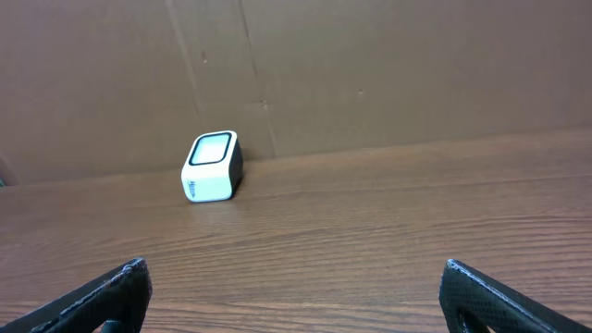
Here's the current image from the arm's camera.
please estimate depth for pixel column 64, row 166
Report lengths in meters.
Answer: Approximately 0.784 meters.
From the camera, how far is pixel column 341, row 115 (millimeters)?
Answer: Maybe 602 millimeters.
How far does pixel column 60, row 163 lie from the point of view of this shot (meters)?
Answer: Approximately 0.783 meters.
